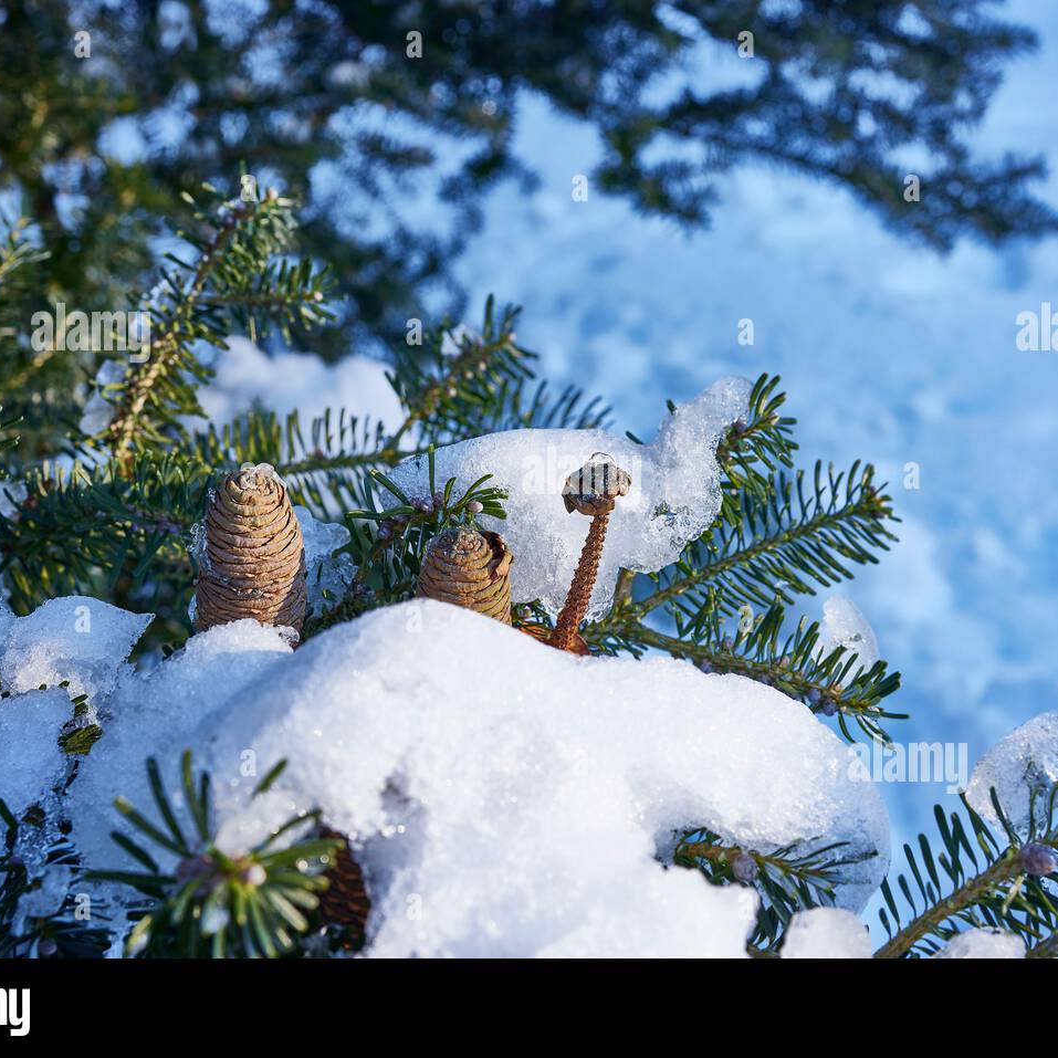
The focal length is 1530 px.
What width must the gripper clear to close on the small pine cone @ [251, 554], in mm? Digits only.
25
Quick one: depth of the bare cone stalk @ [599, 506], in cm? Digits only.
37.2
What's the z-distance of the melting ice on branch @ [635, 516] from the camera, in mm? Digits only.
415
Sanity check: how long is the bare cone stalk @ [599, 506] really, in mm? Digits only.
49
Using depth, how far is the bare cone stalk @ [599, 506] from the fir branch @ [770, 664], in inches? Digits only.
3.4
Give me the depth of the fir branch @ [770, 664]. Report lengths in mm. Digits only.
430
